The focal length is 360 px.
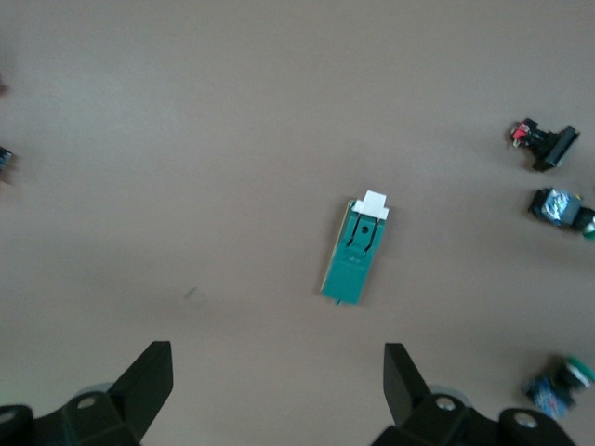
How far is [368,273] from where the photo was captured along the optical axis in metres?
0.456

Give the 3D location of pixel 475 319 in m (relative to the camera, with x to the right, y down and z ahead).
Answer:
(0.224, 0.118, 0.457)

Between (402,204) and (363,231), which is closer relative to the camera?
(363,231)

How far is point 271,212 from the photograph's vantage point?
1.488 feet

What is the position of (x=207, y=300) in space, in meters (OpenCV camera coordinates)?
(-0.118, 0.094, 0.458)

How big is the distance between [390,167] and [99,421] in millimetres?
412

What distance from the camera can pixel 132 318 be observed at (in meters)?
0.460

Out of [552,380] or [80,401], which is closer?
[80,401]

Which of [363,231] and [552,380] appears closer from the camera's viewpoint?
[363,231]

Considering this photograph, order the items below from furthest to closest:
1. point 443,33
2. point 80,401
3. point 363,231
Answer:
point 443,33, point 363,231, point 80,401

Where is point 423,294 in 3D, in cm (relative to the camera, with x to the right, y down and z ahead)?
(15.6, 8.5, 45.7)

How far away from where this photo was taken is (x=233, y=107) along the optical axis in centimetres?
44.9

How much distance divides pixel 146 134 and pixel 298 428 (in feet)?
1.392

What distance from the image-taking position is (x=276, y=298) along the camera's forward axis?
458 mm

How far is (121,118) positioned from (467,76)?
435mm

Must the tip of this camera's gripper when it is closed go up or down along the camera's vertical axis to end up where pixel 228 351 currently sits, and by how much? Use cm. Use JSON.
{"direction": "down", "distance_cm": 9.8}

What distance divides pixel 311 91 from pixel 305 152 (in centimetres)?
7.6

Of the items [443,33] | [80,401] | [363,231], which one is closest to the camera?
[80,401]

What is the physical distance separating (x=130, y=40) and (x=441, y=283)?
1.627ft

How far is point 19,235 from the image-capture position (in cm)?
45.7

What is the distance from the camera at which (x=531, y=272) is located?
1.491 feet

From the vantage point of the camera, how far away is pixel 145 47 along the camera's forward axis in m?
0.446

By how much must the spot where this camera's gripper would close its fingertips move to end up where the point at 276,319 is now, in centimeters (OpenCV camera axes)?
(-2.0, 5.5, 29.5)

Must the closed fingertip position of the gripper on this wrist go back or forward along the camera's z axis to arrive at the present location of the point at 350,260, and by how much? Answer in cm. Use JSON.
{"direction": "forward", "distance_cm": 26.0}

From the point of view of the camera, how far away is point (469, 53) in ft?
1.455

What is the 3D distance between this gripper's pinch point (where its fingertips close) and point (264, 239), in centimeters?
29.6

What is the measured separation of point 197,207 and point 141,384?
34.9cm
